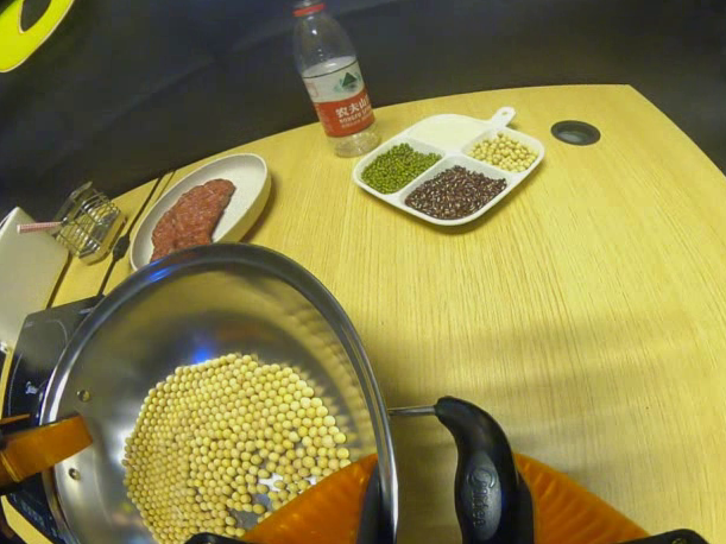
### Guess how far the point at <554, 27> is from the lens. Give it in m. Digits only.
0.351

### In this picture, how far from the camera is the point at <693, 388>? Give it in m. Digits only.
0.162

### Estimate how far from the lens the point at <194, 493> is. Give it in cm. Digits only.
19.3

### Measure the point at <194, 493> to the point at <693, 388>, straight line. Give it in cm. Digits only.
33.4

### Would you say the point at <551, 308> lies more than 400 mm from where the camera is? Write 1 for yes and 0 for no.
0

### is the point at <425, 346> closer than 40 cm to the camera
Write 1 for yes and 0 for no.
1

